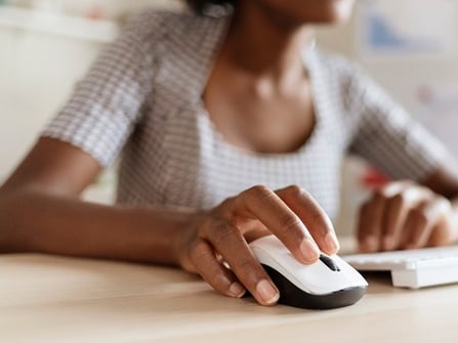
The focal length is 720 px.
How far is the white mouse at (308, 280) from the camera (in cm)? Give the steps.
Opposite edges: (250, 248), (368, 285)
True size ~ 9.4 cm
Size in pixels = sqrt((368 - 250)**2 + (285 - 248)**2) = 124 px
Depth = focal length * true size / size in pixels = 720 * 9.4 / 124 = 54.6 cm
